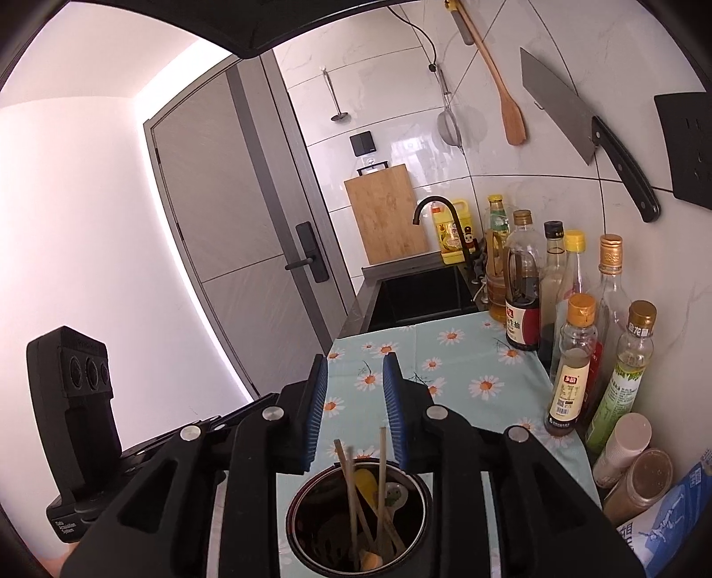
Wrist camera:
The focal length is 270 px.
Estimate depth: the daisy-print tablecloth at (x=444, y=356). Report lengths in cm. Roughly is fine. Depth: 54cm.
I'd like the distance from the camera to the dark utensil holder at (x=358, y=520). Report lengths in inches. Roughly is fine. Roughly 7in.
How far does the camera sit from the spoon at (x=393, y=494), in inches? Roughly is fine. About 7in.
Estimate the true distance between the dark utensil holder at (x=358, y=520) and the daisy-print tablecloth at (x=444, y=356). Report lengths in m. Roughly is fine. About 0.41m, straight-line.
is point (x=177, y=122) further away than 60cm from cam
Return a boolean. true
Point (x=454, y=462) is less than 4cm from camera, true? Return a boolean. false
